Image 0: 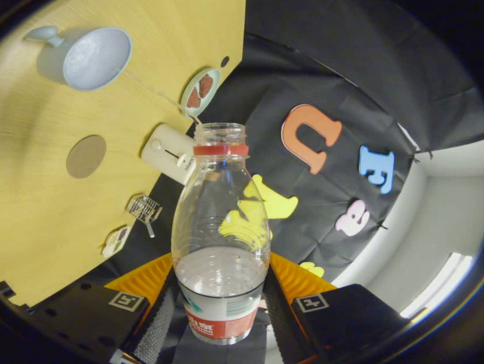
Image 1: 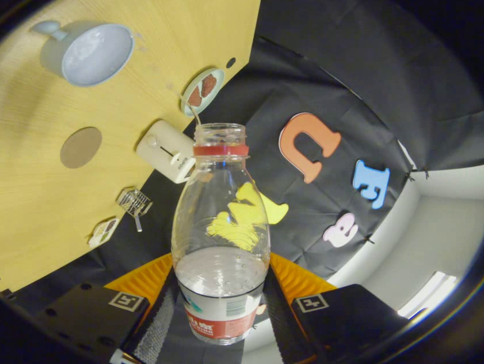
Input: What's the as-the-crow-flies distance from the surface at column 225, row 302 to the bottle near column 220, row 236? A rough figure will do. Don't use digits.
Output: Five centimetres.
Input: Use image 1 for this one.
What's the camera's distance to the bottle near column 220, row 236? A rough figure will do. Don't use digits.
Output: Nine centimetres.
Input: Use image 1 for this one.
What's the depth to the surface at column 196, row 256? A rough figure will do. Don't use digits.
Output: Nine centimetres.
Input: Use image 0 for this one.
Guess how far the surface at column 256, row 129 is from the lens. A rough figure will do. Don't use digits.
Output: Eighty centimetres.
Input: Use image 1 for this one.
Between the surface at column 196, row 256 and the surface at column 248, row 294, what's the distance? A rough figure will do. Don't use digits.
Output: Four centimetres.
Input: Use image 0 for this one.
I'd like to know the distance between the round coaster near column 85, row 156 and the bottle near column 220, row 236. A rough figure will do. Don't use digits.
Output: Thirty-six centimetres.
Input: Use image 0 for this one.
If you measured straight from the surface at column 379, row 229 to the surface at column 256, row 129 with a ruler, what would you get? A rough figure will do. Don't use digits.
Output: One hundred twenty centimetres.
